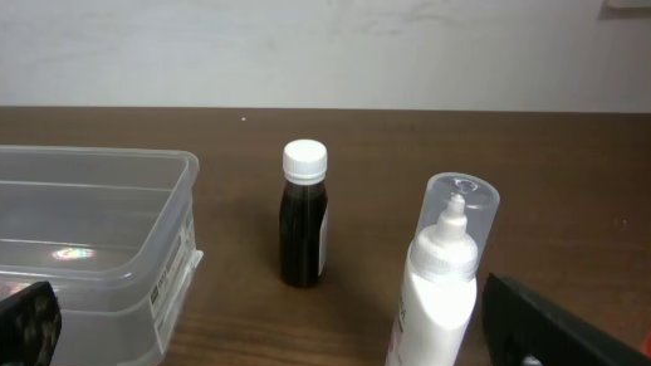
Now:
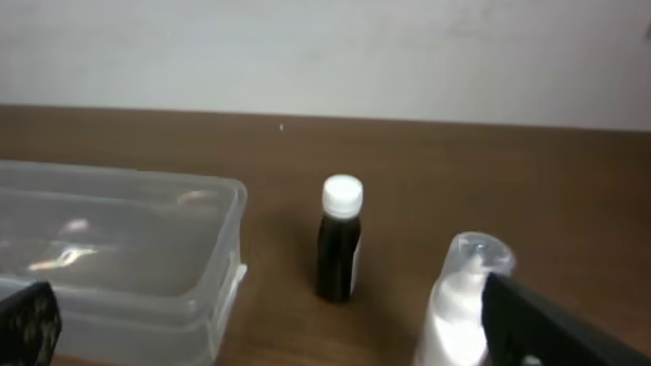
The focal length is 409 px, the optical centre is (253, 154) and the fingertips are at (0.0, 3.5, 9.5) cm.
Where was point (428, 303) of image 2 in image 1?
[406, 263]
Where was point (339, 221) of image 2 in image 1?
[303, 189]
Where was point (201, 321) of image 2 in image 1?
[142, 303]
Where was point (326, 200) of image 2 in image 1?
[287, 166]
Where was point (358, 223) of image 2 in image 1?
[324, 192]
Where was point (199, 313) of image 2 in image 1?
[139, 293]
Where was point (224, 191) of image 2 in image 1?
[172, 163]
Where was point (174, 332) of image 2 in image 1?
[109, 317]
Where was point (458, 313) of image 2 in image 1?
[439, 268]
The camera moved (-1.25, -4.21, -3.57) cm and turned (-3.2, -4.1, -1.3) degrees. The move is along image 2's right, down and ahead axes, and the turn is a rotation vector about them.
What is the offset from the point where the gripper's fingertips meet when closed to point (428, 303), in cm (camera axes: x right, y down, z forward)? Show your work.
In image 1: (406, 263)
Lens distortion: small
Without the rotation = (406, 263) rotated by (3.2, 4.1, 1.3) degrees = (436, 246)
Disparity in y = 246 - 303 = -57 px
Pixels from centre = 246 - 154 = 92 px
Depth = (focal length × move down - pixels from centre × move ahead) / disparity = (409 × (-4.21) - 92 × (-3.57)) / (-57) = (-1721.89 - (-328.44)) / (-57) = -1393.45 / (-57) = 24.4 cm
Right of the camera = (x - centre x) × depth / focal length = (428 - 253) × 24.4 / 409 = 10.4 cm
Down from the camera = (y - centre y) × depth / focal length = (303 - 154) × 24.4 / 409 = 8.9 cm
Offset = (right, down, depth) - fingertips = (10.4, 8.9, 24.4) - (0.0, 3.5, 9.5) = (10.4, 5.4, 14.9) cm
Is that point where the fingertips would close? no
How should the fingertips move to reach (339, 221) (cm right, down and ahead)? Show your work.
In image 1: (303, 189)
Lens distortion: small
Without the rotation = (303, 189) rotated by (3.2, 4.1, 1.3) degrees = (332, 168)
Disparity in y = 168 - 221 = -53 px
Pixels from centre = 168 - 154 = 14 px
Depth = (focal length × move down - pixels from centre × move ahead) / disparity = (409 × (-4.21) - 14 × (-3.57)) / (-53) = (-1721.89 - (-49.98)) / (-53) = -1671.91 / (-53) = 31.5 cm
Right of the camera = (x - centre x) × depth / focal length = (339 - 253) × 31.5 / 409 = 6.6 cm
Down from the camera = (y - centre y) × depth / focal length = (221 - 154) × 31.5 / 409 = 5.2 cm
Offset = (right, down, depth) - fingertips = (6.6, 5.2, 31.5) - (0.0, 3.5, 9.5) = (6.6, 1.7, 22.0) cm
Is that point where the fingertips would close? no
